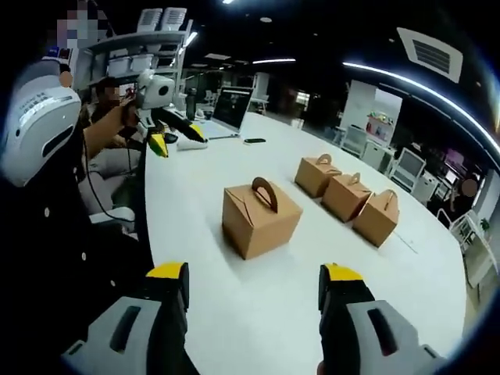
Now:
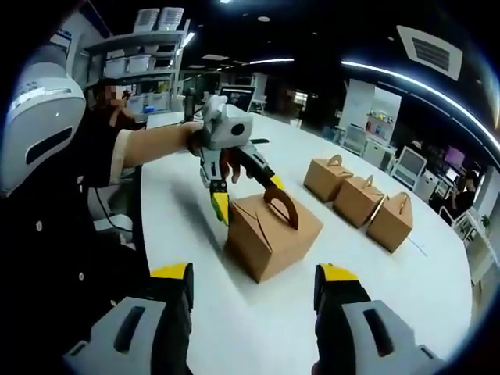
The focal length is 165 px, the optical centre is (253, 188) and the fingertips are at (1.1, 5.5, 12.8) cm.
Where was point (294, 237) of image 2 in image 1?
[273, 218]
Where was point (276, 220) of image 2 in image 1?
[261, 206]
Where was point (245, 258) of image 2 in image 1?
[234, 237]
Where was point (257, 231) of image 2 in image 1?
[243, 212]
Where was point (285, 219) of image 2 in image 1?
[268, 204]
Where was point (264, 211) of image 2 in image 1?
[252, 198]
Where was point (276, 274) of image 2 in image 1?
[262, 254]
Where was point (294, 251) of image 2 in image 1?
[275, 234]
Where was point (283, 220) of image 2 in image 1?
[266, 205]
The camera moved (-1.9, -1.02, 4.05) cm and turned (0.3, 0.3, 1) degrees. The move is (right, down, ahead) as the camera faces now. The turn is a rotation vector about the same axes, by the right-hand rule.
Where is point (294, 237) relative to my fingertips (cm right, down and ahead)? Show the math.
Same point in image 1: (273, 218)
Lens distortion: small
Corrected for the turn = (273, 218) rotated by (-0.3, -0.3, -1) degrees = (273, 219)
Disparity in x = 273 - 294 = -21 px
Pixels from centre = 273 - 253 = 20 px
Depth = (focal length * move right - pixels from centre * move ahead) / disparity = (165 * (-1.9) - 20 * 4.05) / (-21) = (-313.5 - 81) / (-21) = -394.5 / (-21) = 18.8 cm
Right of the camera ≈ 4.8 cm
Down from the camera ≈ 5.8 cm
From the fingertips = (right, down, depth) - fingertips = (4.8, 5.8, 18.8) - (1.1, 5.5, 12.8) = (3.7, 0.3, 6.0) cm
Between the fingers? no
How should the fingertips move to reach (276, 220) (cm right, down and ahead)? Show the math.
Same point in image 1: (261, 206)
Lens distortion: small
Corrected for the turn = (261, 206) rotated by (-0.3, -0.3, -1) degrees = (260, 207)
Disparity in x = 260 - 276 = -16 px
Pixels from centre = 260 - 253 = 7 px
Depth = (focal length * move right - pixels from centre * move ahead) / disparity = (165 * (-1.9) - 7 * 4.05) / (-16) = (-313.5 - 28.35) / (-16) = -341.85 / (-16) = 21.4 cm
Right of the camera = (x - centre x) * depth / focal length = (276 - 253) * 21.4 / 165 = 3.0 cm
Down from the camera = (y - centre y) * depth / focal length = (220 - 188) * 21.4 / 165 = 4.2 cm
From the fingertips = (right, down, depth) - fingertips = (3.0, 4.2, 21.4) - (1.1, 5.5, 12.8) = (1.9, -1.3, 8.6) cm
Between the fingers? no
